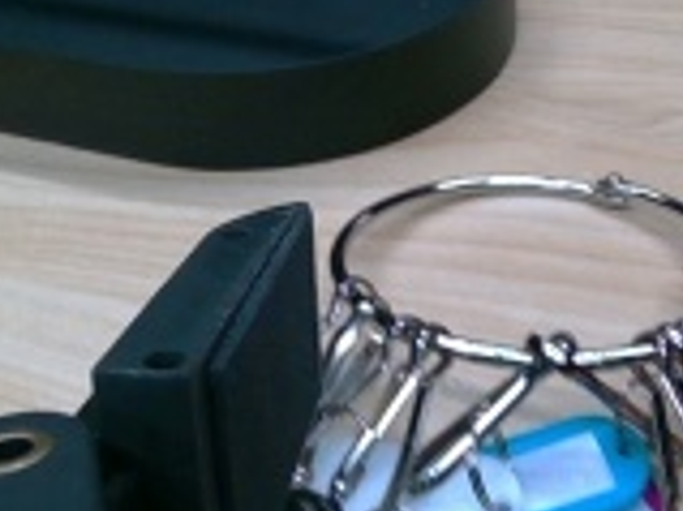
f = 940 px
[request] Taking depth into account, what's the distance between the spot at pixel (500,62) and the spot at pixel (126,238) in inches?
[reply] roughly 4.6 in
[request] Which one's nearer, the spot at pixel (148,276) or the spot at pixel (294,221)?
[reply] the spot at pixel (294,221)
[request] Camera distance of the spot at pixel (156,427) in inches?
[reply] roughly 2.9 in
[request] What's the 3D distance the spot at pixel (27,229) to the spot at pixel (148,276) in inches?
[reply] roughly 1.5 in
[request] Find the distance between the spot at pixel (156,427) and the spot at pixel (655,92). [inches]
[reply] roughly 8.8 in
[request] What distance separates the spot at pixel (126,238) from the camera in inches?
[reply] roughly 9.3 in
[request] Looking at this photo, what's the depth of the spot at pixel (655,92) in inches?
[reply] roughly 10.3 in
